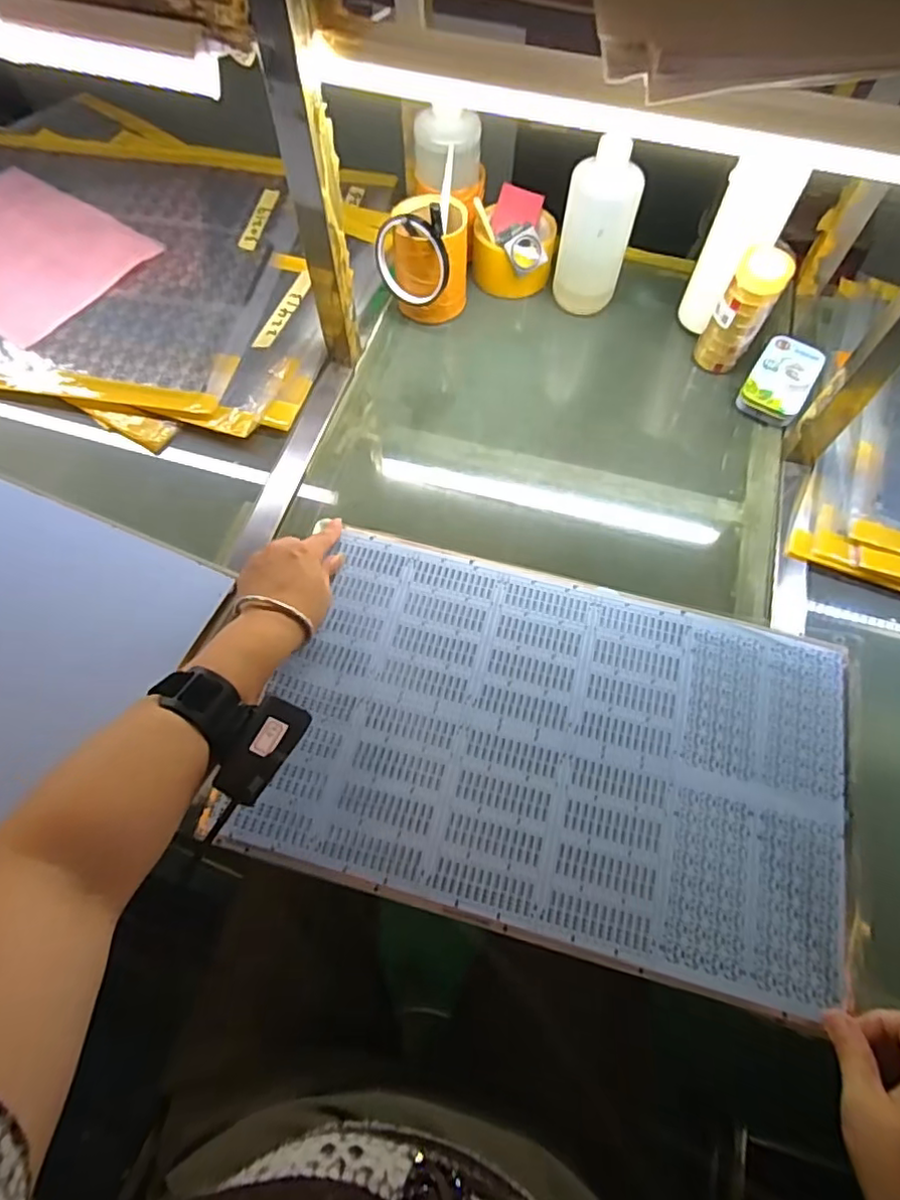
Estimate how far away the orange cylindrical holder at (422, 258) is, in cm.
65.5
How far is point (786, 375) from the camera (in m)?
0.62
